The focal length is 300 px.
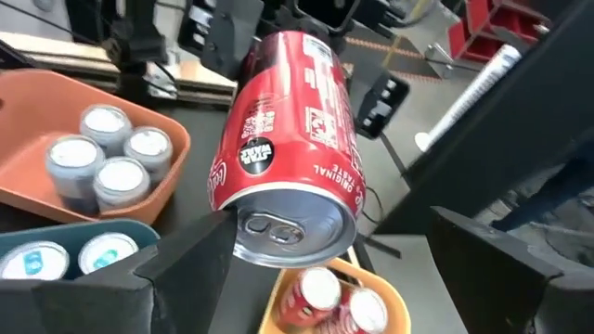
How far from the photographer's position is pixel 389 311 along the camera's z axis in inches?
16.42

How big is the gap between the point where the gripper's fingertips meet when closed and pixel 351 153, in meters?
0.029

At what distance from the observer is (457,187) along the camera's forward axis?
1.356 metres

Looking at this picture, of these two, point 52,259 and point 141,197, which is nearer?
point 52,259

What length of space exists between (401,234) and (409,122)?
1.239 metres

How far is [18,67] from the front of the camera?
0.507m

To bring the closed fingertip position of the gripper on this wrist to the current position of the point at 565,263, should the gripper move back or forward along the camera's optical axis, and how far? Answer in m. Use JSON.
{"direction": "back", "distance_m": 0.045}

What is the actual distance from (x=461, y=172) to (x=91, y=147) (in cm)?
130.6

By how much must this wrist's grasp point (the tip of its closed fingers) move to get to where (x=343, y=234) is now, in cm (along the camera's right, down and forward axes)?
(0.6, 0.7, 0.8)

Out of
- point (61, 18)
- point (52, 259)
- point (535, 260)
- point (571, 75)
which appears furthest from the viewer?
point (571, 75)

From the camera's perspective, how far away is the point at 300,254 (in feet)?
0.419

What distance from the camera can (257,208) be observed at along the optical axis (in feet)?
0.357

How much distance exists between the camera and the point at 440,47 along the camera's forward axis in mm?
3605

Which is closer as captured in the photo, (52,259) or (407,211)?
(52,259)

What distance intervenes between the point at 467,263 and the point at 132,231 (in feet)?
1.237

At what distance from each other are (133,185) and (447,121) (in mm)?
2300

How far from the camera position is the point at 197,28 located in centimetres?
21.7

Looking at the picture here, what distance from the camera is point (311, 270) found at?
0.394 m

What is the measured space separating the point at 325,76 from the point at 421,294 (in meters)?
1.662

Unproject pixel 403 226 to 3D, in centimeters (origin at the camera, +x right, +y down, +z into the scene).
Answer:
(54.2, 31.0, 158.7)

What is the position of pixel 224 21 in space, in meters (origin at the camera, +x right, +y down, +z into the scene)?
(-0.051, -0.098, 0.201)

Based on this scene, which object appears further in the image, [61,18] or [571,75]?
[571,75]

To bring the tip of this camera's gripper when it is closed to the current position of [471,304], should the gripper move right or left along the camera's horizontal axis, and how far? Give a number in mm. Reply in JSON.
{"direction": "right", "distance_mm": 36}

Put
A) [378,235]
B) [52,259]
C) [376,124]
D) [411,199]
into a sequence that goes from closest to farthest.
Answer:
[376,124] → [52,259] → [411,199] → [378,235]

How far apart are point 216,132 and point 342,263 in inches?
15.87

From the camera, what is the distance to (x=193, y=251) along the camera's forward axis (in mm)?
75

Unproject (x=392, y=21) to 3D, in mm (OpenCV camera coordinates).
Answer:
(74, -118, 242)
